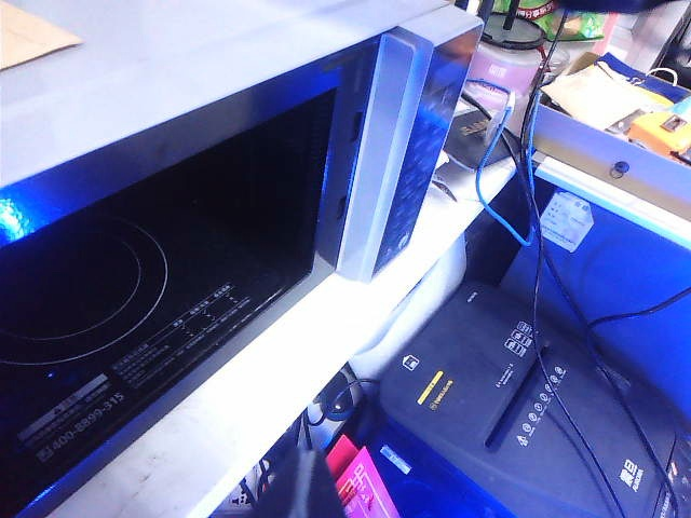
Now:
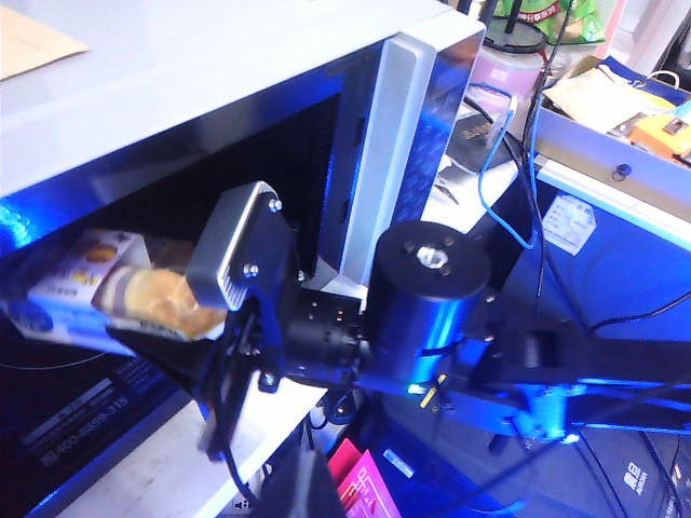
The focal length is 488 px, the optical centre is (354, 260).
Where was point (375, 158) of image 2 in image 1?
[372, 153]
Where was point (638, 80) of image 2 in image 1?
[636, 77]
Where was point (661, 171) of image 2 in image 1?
[659, 168]
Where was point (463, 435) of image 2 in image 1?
[460, 431]
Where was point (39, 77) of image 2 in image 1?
[33, 70]
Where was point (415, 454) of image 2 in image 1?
[412, 451]
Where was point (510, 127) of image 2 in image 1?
[508, 124]
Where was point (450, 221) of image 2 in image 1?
[448, 218]
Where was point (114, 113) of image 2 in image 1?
[109, 107]
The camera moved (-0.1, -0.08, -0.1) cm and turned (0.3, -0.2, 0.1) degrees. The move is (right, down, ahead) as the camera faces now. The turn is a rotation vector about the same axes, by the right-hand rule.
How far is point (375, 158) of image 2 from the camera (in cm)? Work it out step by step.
Same point in image 1: (372, 153)
Lens distortion: small
Without the rotation = (372, 153) rotated by (-0.3, 0.2, -0.1) degrees = (374, 156)
Parallax in y = 156 - 158 = -2 px, too small to triangulate
Estimated depth ≈ 38.2 cm
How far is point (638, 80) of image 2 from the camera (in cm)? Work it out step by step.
Same point in image 1: (636, 77)
Lens distortion: small
Without the rotation = (636, 77) rotated by (-0.3, 0.2, -0.1) degrees = (637, 79)
Parallax in x = 637 - 638 = -1 px, too small to triangulate
Estimated depth ≈ 81.3 cm
